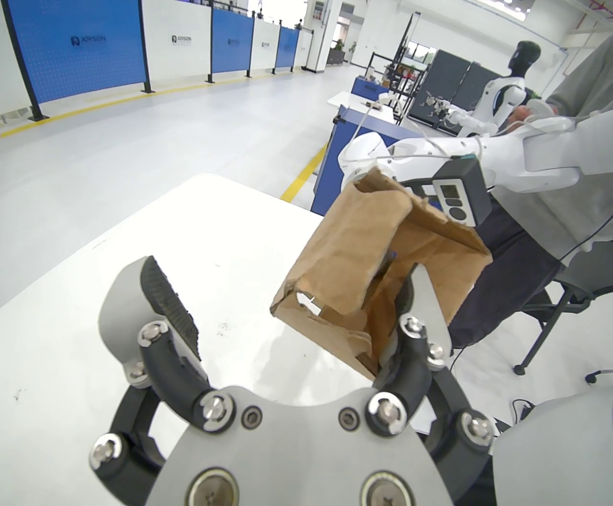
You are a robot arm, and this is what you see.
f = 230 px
Operator: how much further is the surface at (301, 120) than the surface at (509, 420) from the cam
Answer in a sentence.
Robot: Depth-wise, the surface at (301, 120) exceeds the surface at (509, 420) by 2.25 m.
Operator: I'd like to know the distance between the surface at (235, 216) and the surface at (506, 112). Answer in a sentence.
Robot: From the surface at (235, 216) to the surface at (506, 112) it is 2.31 m.
Operator: Can you measure the surface at (212, 101) to the surface at (118, 96)? Answer in a sentence.
Robot: The actual distance between the surface at (212, 101) and the surface at (118, 96) is close to 1.09 m.
Operator: Does the surface at (118, 96) lie farther from the camera than the surface at (235, 216)? Yes or no?
Robot: Yes
Operator: Need depth of the surface at (506, 112) from the camera. Answer in a sentence.
Robot: The surface at (506, 112) has a depth from the camera of 1.64 m.
Operator: In this picture, how far from the camera is the surface at (212, 101)? Answer in a sentence.
Robot: The scene depth at the surface at (212, 101) is 3.00 m.
Operator: depth from camera for the surface at (454, 117)
Answer in a sentence.
Robot: The distance between the lens and the surface at (454, 117) is 1.78 m.
